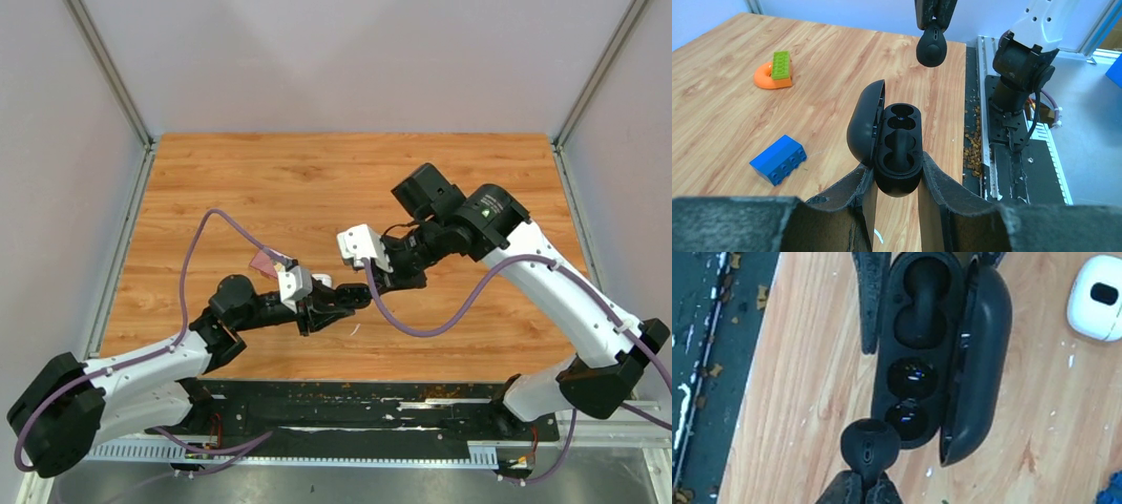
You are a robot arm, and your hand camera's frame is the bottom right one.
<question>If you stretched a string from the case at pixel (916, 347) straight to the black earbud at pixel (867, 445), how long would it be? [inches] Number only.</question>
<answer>1.9</answer>
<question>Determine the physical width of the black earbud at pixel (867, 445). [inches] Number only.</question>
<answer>0.6</answer>
